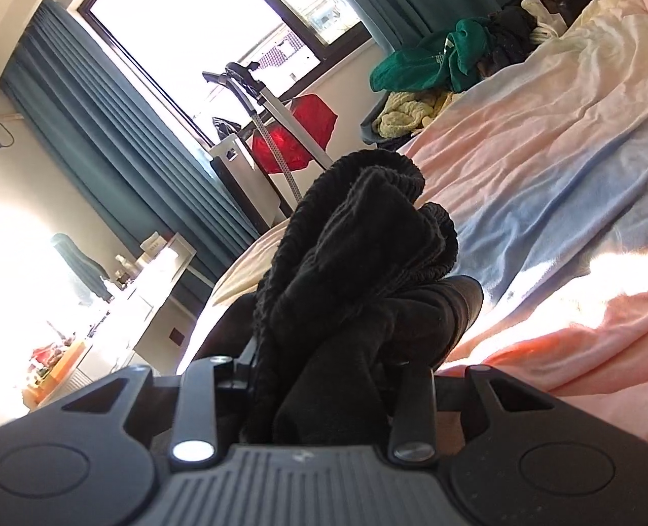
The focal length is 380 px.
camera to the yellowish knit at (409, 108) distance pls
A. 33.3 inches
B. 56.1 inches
B
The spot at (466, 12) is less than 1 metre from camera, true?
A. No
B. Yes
A
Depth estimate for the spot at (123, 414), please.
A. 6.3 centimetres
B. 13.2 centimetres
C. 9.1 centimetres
A
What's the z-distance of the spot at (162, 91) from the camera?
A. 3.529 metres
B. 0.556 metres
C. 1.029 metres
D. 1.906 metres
D
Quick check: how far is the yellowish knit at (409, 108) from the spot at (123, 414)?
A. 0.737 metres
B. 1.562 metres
B
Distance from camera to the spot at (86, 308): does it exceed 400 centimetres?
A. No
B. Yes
A
